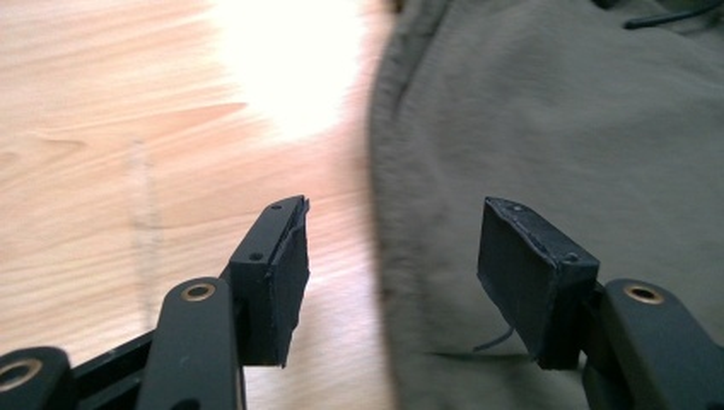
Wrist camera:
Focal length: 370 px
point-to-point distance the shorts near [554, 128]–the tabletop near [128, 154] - 198 mm
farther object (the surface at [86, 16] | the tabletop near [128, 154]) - the surface at [86, 16]
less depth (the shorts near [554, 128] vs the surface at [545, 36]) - the shorts near [554, 128]
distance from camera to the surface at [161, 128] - 170 mm
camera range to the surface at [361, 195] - 159 mm
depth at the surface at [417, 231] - 147 mm
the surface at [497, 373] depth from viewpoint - 108 mm
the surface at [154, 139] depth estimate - 167 mm
